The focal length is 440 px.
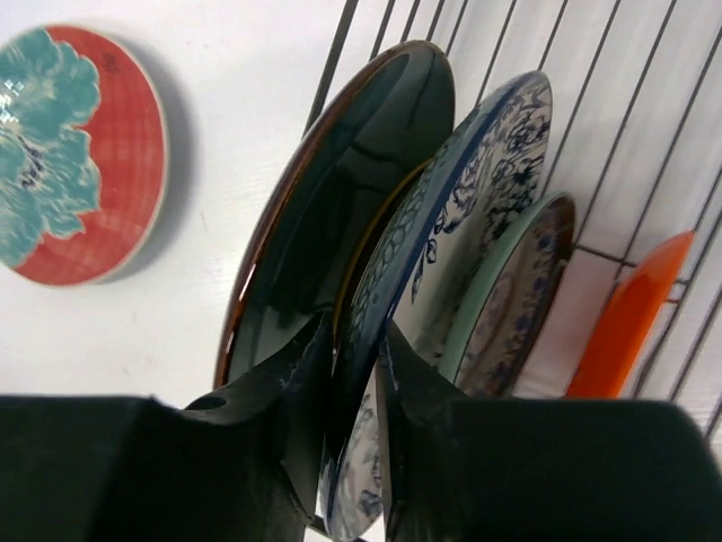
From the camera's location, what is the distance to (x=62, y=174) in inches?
15.00

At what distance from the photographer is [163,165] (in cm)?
34.5

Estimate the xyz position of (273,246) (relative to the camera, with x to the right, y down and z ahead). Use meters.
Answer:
(-0.027, -0.006, 0.121)

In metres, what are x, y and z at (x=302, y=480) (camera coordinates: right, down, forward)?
(-0.017, 0.052, 0.107)

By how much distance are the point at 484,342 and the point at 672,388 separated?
0.16 metres

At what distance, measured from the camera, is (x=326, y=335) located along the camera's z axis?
0.414ft

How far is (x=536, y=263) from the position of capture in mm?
244

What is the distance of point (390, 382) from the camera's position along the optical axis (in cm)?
9.1

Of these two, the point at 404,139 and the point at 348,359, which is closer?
the point at 348,359

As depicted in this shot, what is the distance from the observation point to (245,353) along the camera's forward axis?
12.4cm

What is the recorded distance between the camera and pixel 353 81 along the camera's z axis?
136mm

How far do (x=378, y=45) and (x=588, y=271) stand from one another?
219 millimetres

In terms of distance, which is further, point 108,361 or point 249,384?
point 108,361

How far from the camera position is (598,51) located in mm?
289

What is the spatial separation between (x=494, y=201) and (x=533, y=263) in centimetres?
4.4

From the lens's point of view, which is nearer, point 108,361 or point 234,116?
point 234,116

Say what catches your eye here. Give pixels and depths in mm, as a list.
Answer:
- blue-and-white patterned plate (481, 186): 206 mm
- dark teal plate (339, 192): 142 mm

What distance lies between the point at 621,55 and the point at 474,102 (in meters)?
0.10
